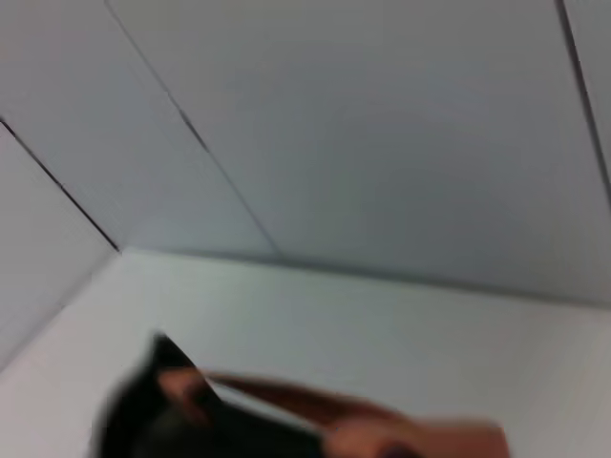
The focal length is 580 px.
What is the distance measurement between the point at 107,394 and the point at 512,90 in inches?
23.02

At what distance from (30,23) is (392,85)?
1.412 ft

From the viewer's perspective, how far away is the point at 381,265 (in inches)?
23.94

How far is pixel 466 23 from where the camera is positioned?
14.60 inches

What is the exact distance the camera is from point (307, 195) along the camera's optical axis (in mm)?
589

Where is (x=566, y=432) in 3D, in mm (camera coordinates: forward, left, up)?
(426, -186, -148)

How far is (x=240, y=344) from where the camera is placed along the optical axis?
0.662 meters

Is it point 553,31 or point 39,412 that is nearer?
point 553,31

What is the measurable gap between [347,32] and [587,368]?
1.040ft

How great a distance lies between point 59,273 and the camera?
3.045ft

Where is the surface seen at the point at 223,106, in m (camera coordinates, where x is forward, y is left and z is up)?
(0.559, 0.085, 0.120)

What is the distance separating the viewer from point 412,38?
0.397 metres

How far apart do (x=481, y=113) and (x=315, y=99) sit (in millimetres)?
143

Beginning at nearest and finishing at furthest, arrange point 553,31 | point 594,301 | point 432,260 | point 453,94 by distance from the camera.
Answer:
point 553,31 → point 453,94 → point 594,301 → point 432,260

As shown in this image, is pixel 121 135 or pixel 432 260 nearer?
pixel 432 260

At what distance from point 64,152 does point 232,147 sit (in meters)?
0.339

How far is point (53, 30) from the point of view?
2.026ft

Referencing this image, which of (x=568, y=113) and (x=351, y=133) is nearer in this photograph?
(x=568, y=113)

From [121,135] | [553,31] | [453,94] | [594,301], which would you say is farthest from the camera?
[121,135]

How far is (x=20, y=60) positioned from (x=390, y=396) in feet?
1.883

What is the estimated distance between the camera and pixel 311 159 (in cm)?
54.7

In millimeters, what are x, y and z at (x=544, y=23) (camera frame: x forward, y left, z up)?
(345, -137, 123)

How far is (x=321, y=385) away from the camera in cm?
56.3
